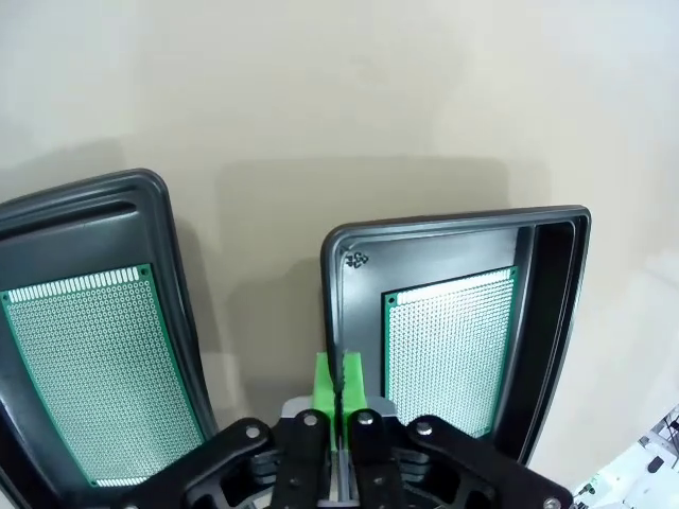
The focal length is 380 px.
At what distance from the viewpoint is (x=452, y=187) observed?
179 millimetres

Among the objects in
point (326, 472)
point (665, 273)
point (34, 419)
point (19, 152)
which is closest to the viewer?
point (326, 472)

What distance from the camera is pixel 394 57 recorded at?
0.502ft

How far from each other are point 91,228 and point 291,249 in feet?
0.28

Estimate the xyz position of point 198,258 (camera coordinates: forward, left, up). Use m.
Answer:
(0.150, 0.058, 0.001)

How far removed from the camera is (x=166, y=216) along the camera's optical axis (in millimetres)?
115

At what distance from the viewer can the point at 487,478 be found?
0.08m

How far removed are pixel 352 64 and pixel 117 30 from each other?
0.10 meters

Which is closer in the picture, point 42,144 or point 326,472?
point 326,472

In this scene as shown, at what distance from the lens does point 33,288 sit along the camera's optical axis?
0.414 ft

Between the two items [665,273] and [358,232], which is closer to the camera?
[358,232]

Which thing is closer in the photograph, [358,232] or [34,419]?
[358,232]

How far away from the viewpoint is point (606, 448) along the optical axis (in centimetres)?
34.1

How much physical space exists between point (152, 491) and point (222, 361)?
0.10 meters

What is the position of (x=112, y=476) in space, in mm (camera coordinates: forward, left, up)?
(159, 124, -119)

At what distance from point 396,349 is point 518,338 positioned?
2.90 inches

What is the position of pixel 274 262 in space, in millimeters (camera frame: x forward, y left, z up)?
(161, 28, -1)

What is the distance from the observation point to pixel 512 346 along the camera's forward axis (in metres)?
0.19

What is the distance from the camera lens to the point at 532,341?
18.2 cm

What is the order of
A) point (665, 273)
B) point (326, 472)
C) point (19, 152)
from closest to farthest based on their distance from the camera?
point (326, 472) < point (19, 152) < point (665, 273)

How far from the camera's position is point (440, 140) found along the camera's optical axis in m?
0.17

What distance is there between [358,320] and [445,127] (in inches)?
3.86

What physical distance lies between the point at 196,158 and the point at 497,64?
154 millimetres
